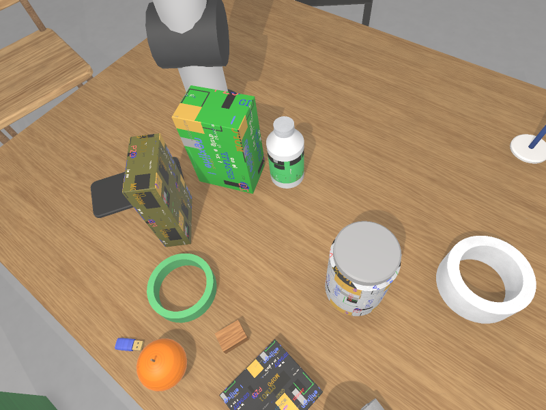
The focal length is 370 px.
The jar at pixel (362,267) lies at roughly 39 cm from the camera.
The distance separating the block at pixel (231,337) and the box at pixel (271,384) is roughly 8 cm.
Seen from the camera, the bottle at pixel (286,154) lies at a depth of 54 cm.
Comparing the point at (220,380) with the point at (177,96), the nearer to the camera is the point at (220,380).
